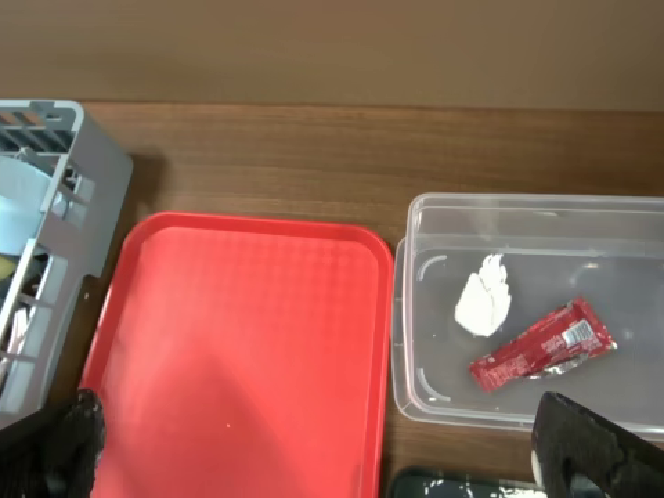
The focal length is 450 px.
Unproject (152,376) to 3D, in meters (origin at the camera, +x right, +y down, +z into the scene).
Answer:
(-0.182, 0.130, 0.449)

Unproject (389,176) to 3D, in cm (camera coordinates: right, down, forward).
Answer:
(6.6, -8.5, 52.6)

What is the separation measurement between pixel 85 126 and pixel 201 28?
0.163m

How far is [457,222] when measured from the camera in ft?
1.375

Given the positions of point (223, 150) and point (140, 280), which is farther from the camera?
point (223, 150)

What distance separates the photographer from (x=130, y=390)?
0.445 metres

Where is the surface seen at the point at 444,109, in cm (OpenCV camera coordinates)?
(13.9, -17.2, 55.8)

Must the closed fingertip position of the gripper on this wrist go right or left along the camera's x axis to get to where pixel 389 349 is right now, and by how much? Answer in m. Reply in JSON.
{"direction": "right", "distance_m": 0.058}

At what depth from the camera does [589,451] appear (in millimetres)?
78

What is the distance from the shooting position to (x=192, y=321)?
1.539ft

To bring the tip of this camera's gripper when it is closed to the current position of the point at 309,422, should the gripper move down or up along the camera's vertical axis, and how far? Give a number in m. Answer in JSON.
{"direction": "down", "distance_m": 0.129}

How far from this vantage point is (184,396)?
1.441 feet

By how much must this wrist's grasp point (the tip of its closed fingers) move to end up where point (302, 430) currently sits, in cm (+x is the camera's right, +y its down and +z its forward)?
(-2.5, 13.6, 32.5)

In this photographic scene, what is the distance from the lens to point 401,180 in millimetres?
522

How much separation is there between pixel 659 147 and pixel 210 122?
0.534 metres

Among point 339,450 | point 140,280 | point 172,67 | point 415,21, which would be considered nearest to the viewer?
point 339,450

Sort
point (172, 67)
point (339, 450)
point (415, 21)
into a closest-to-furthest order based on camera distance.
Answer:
point (339, 450), point (415, 21), point (172, 67)

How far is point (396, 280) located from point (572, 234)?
0.562 ft

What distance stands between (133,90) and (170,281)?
27.4 centimetres

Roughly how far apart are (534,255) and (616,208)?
10.1 cm

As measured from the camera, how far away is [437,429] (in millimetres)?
414

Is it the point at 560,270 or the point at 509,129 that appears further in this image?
the point at 509,129

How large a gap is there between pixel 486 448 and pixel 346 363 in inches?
5.74

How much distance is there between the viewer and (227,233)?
50.7 centimetres

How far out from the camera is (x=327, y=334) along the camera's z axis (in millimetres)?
455

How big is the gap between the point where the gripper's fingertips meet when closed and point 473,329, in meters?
0.355

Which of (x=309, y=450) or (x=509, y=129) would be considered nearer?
(x=309, y=450)
